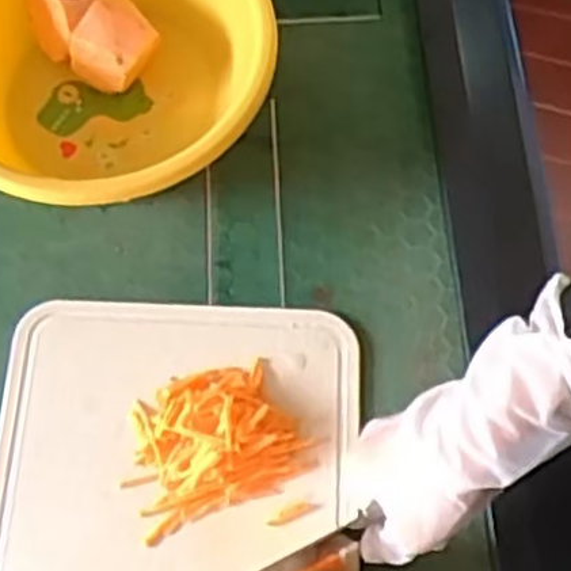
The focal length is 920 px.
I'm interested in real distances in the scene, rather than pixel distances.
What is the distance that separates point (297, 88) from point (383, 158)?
7.7 cm

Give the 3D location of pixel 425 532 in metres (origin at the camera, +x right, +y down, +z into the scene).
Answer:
(0.065, 0.115, 0.440)

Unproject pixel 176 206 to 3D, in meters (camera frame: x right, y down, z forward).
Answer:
(-0.073, -0.053, 0.616)

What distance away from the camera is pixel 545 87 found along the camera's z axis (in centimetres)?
149.3

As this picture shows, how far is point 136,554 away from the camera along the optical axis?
0.535 meters

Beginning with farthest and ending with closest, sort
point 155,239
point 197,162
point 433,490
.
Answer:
1. point 155,239
2. point 197,162
3. point 433,490

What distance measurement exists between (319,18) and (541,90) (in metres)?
0.918

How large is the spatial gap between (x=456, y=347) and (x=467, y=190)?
11.4 centimetres

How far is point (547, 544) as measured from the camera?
590 mm

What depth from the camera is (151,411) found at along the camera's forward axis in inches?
21.96

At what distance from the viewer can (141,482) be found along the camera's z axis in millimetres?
547

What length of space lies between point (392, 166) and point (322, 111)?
0.063 meters

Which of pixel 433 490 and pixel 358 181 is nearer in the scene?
pixel 433 490

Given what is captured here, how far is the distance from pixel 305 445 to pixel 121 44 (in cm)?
28.7

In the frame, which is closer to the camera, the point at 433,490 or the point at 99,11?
the point at 433,490

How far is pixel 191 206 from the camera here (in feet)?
2.023

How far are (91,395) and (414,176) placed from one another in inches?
10.12

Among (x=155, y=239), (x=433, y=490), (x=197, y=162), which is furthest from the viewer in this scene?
(x=155, y=239)

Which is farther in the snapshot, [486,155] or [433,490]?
[486,155]

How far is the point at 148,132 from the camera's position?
25.00 inches

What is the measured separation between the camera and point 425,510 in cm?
43.4

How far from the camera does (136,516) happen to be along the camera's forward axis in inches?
21.27

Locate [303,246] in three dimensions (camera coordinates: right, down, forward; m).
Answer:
(0.012, -0.026, 0.609)
